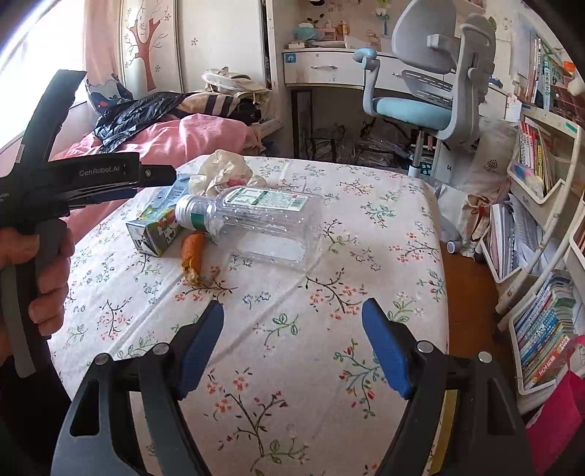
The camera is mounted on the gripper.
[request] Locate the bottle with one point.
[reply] <256, 216>
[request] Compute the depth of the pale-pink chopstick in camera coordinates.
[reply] There isn't a pale-pink chopstick in this view.
